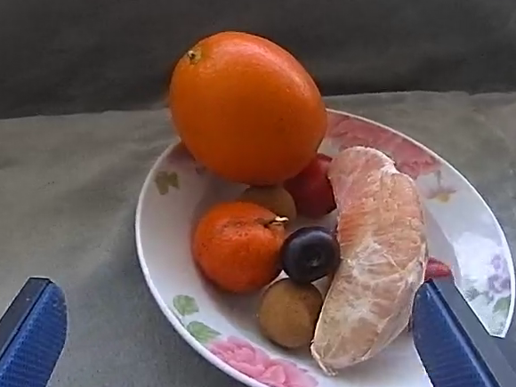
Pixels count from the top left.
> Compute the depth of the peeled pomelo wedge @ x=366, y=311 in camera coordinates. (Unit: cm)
around 19.2 cm
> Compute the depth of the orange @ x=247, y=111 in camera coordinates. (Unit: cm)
around 22.5 cm
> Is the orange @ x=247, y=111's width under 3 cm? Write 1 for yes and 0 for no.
0
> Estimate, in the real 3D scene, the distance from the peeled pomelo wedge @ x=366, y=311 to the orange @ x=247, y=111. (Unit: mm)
around 93 mm
